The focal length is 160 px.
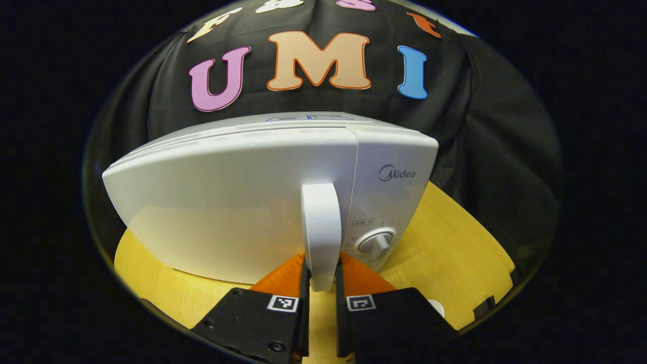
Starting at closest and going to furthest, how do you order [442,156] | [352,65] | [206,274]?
[206,274] < [352,65] < [442,156]

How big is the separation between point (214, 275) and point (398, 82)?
75.2 cm

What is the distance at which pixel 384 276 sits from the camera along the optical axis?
8.61 inches

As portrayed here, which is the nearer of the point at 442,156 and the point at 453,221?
the point at 453,221

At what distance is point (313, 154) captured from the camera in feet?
0.290

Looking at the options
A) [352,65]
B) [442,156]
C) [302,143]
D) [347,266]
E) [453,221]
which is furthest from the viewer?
[442,156]

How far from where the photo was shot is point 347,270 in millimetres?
104

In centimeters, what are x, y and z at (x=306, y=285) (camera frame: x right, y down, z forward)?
(-1.0, 7.3, 8.4)

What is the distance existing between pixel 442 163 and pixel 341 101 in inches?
22.54

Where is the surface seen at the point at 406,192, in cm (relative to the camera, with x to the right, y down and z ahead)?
(6.6, 0.6, 11.4)

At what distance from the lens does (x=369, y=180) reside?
0.103 meters

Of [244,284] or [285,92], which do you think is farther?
[285,92]

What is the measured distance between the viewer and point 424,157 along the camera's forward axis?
99 millimetres

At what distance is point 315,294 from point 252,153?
0.247m

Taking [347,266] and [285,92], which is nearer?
[347,266]

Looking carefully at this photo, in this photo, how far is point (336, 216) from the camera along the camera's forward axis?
0.085m

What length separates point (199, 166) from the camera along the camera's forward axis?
82 millimetres

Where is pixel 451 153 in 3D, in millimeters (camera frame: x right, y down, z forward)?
(624, -175, 583)

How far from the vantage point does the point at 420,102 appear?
1.460 ft

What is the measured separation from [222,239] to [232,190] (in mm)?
67

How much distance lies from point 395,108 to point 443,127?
10.46 inches

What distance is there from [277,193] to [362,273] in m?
0.088

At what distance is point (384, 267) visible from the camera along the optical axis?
0.770ft
